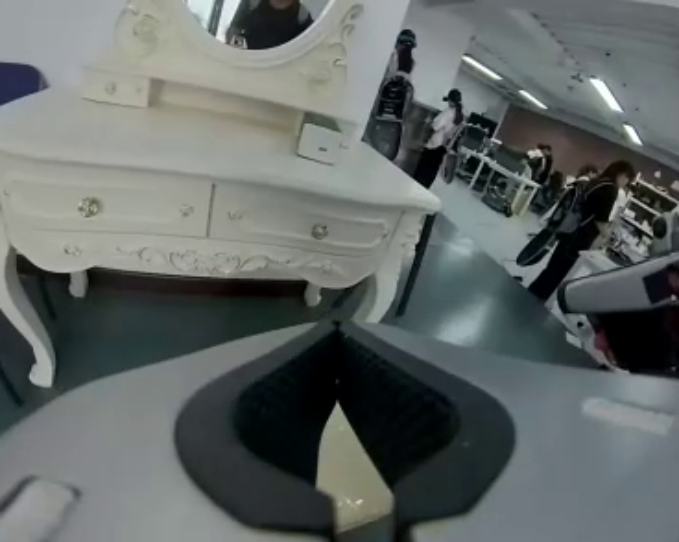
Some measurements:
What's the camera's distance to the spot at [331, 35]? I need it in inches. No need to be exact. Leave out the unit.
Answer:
24
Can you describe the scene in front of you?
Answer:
An ornate white dressing table with drawers, carved trim and curved legs stands on a dark floor. To the right is a large room with several people, desks and equipment under bright ceiling lights. Dark gripper jaws are in the foreground, with something pale visible between them.
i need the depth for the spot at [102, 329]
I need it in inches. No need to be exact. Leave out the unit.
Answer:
33
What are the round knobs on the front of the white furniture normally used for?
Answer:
Pulling the drawers open
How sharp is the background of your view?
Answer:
Somewhat blurry and low in detail
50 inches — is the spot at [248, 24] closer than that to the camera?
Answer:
yes
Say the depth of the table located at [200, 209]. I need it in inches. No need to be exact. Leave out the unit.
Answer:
17
